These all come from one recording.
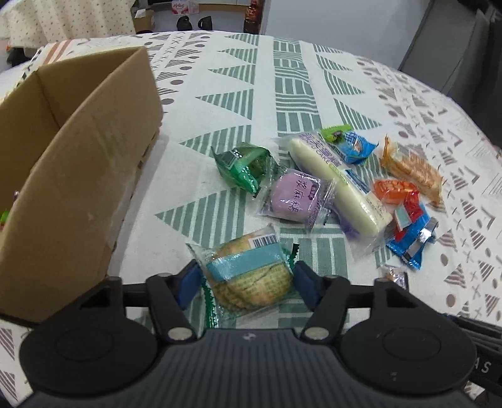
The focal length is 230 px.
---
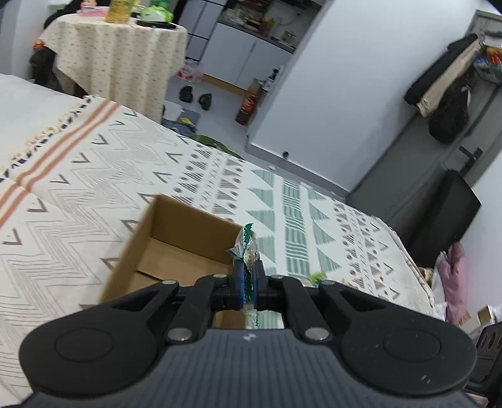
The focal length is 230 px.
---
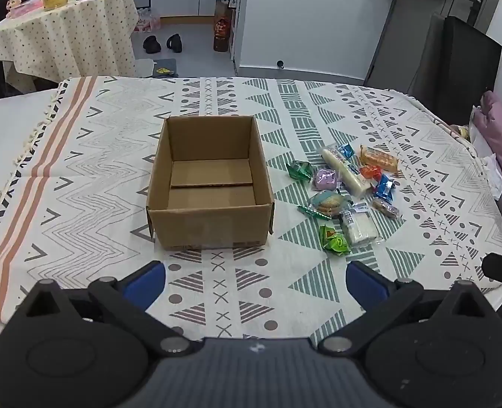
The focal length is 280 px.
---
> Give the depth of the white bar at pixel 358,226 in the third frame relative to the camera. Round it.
42 centimeters.
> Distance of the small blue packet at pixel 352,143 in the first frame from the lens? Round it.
21 centimeters.
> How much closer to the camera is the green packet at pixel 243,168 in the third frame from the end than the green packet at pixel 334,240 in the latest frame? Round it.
22 centimeters.
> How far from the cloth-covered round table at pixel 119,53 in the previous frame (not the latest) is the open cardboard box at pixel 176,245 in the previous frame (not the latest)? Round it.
63 centimeters.
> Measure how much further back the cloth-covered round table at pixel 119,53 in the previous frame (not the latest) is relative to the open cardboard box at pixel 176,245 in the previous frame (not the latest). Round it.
17 centimeters.
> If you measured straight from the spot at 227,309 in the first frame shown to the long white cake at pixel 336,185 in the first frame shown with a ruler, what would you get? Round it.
12 centimeters.
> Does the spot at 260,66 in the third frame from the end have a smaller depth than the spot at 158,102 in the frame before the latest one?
Yes.
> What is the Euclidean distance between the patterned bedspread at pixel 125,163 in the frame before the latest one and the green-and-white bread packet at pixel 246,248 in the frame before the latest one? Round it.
43 centimeters.
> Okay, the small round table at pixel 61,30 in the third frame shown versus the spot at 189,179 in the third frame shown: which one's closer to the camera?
The spot at 189,179 in the third frame shown.
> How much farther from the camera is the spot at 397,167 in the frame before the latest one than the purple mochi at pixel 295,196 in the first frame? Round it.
119 centimeters.
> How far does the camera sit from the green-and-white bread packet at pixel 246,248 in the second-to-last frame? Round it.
14 centimeters.
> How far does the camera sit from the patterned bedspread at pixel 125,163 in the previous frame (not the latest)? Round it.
46 centimeters.
